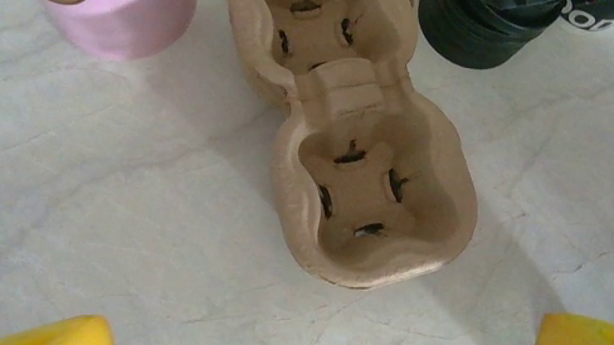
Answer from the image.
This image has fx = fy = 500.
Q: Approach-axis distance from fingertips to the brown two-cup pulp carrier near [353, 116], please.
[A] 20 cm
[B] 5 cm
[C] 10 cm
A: [A]
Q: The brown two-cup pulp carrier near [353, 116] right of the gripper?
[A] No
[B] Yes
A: [B]
